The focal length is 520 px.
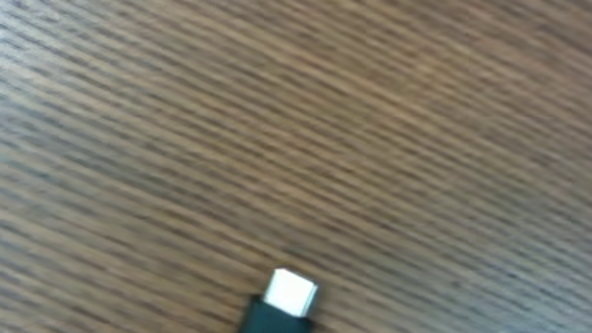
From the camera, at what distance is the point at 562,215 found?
0.103 metres

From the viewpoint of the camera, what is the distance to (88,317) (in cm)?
9.3

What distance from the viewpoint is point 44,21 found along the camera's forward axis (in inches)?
3.56

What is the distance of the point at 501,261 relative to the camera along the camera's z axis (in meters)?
0.102

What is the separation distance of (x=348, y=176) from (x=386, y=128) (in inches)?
0.45

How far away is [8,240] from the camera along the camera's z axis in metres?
0.091

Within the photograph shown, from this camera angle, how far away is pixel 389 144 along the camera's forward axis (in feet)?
0.324

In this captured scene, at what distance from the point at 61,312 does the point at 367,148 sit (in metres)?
0.065

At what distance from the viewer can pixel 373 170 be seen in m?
0.098

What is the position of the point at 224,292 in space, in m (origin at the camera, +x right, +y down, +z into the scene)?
(-0.014, 0.024, 0.096)

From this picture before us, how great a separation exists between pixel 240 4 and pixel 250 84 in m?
0.014

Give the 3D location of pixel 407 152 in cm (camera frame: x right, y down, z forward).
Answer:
(2.1, -0.2, 9.9)

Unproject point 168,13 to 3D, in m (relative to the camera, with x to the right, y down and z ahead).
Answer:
(-0.023, -0.027, 0.093)

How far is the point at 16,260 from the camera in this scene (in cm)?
9.2

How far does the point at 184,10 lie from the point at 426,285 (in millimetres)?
68

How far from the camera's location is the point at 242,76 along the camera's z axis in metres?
0.095
